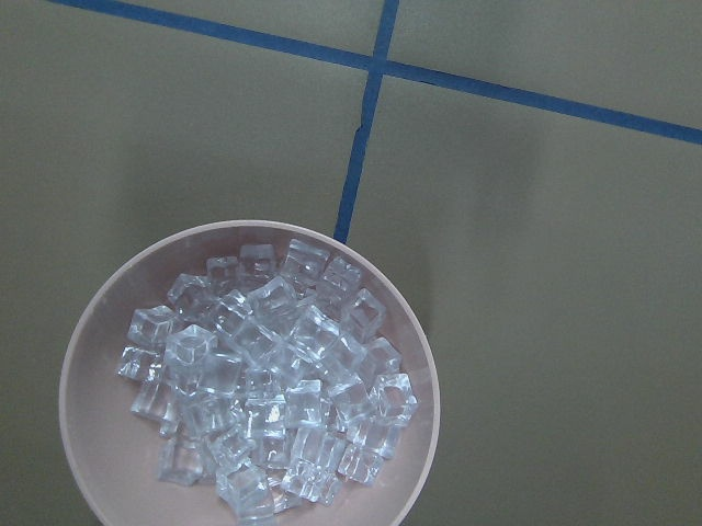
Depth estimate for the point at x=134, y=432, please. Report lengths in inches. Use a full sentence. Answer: In this image, the depth of the point at x=134, y=432 is roughly 12.5 inches.
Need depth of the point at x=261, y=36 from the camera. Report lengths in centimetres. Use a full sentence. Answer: The point at x=261, y=36 is at a depth of 35.3 centimetres.
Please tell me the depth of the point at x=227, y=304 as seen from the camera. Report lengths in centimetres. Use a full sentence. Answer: The point at x=227, y=304 has a depth from the camera of 31.2 centimetres.
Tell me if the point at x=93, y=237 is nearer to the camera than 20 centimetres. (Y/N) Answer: N
